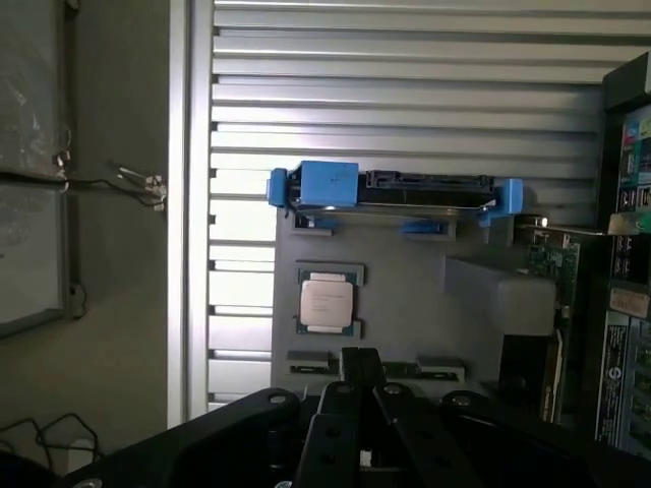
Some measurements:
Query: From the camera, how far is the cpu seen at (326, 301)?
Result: 327 mm.
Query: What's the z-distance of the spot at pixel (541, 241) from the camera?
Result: 283 mm.
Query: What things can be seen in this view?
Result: A black gripper, a processor chip in a grey fixture, a black part with blue ends, a ridged metal surface, circuit boards and some cables are in view.
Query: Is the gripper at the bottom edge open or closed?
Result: It looks closed.
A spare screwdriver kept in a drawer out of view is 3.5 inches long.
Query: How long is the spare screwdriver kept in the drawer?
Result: 3.5 inches
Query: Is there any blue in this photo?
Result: Yes, there are blue parts in the photo.
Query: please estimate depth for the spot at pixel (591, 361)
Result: 329 mm.
